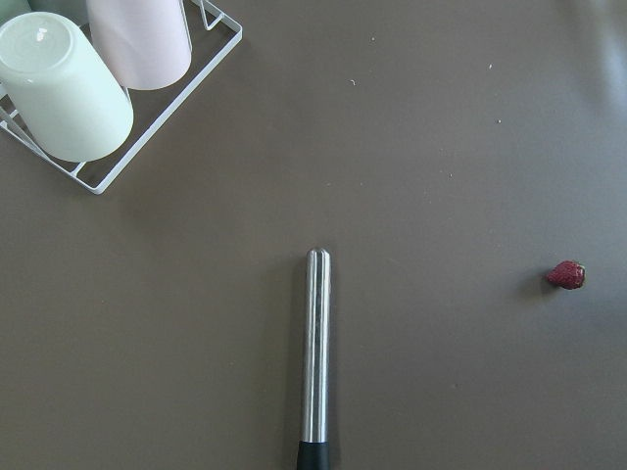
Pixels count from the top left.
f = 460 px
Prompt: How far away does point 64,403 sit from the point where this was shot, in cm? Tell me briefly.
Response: Estimated at 38.1 cm.

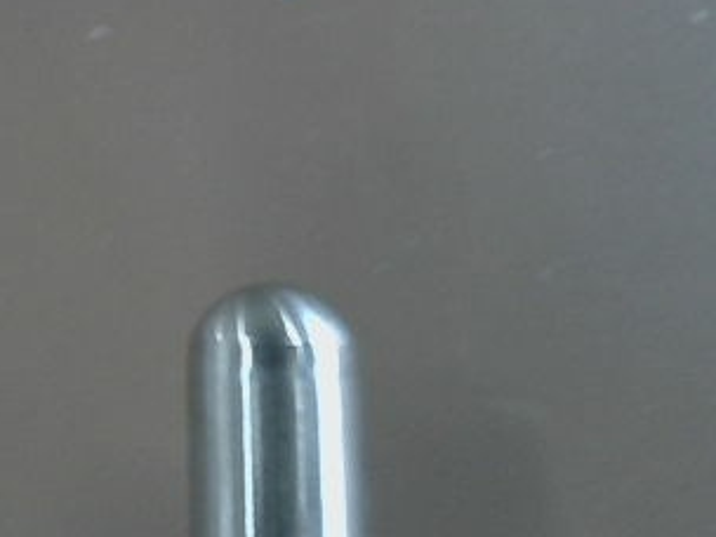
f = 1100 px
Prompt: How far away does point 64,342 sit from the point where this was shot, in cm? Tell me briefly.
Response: Estimated at 19.8 cm.

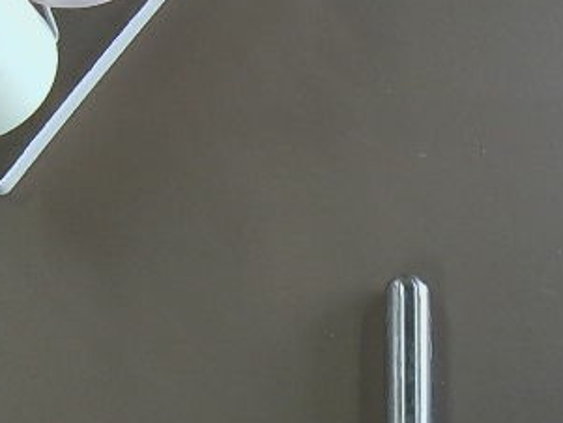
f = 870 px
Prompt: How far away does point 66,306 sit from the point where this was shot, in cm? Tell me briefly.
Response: Estimated at 45.6 cm.

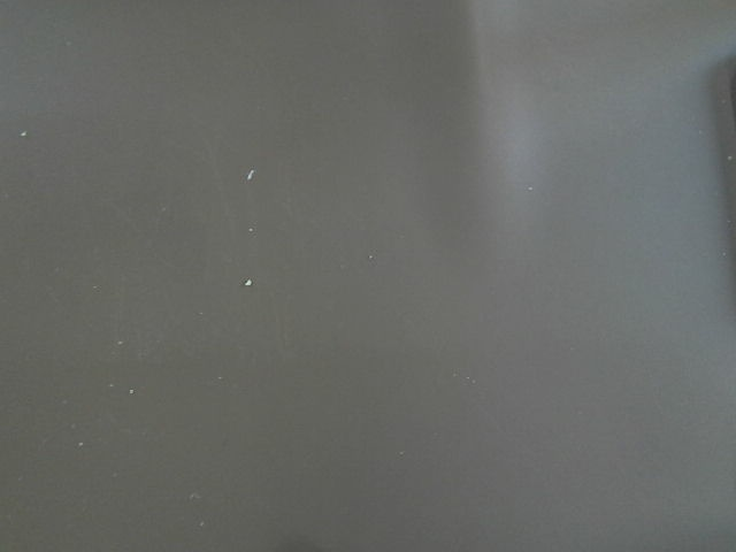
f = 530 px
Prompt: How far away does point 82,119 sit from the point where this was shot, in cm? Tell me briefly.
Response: Estimated at 34.9 cm.

